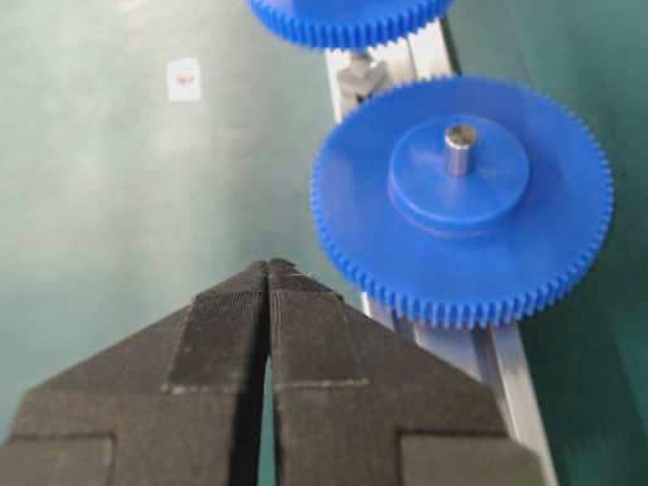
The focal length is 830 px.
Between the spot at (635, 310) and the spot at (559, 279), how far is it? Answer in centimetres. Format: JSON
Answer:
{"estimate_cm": 6.3}
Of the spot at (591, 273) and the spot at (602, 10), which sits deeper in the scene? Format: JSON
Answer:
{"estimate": "spot at (602, 10)"}
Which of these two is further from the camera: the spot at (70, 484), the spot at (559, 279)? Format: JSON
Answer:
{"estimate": "spot at (559, 279)"}
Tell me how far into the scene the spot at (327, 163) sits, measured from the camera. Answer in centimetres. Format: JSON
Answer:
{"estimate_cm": 35.1}
